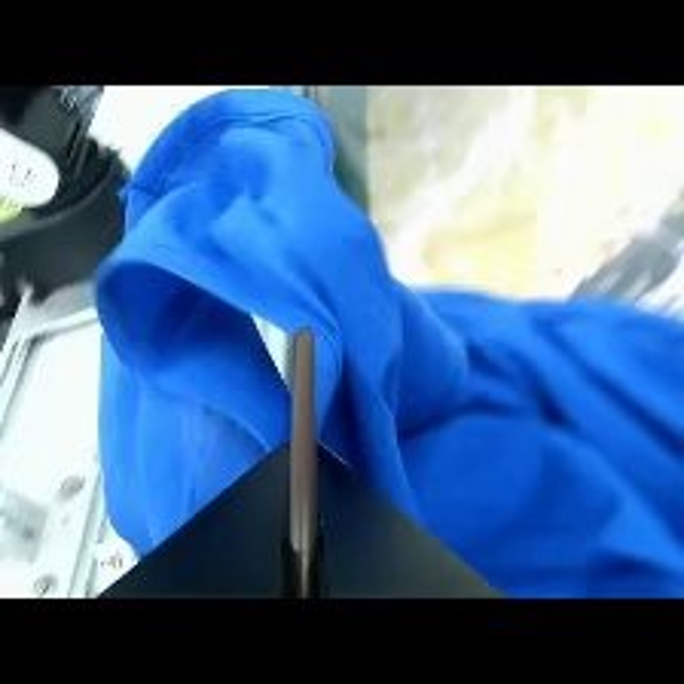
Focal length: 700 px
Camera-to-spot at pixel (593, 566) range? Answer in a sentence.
The depth is 12.8 inches.
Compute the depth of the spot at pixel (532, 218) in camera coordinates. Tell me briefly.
21.3 inches, roughly.
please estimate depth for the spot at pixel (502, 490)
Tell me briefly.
About 14.2 inches from the camera.
